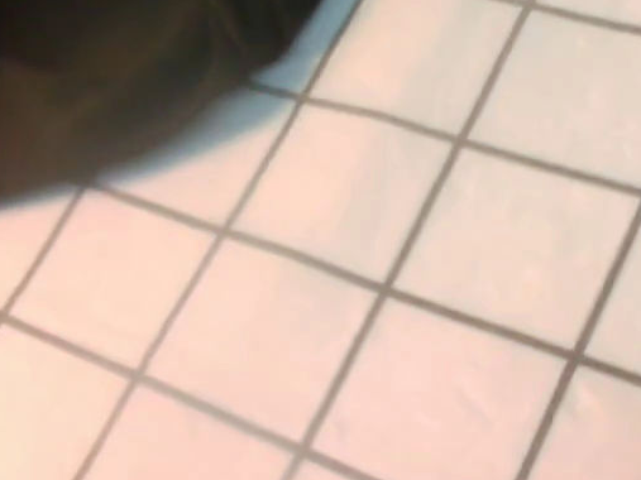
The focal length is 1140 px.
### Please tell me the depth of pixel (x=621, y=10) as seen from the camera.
25.6 centimetres

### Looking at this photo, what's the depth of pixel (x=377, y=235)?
26.0 centimetres

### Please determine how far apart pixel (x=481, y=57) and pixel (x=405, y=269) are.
5.6 centimetres

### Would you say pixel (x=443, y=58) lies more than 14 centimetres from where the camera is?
yes

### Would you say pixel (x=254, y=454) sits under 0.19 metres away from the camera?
no

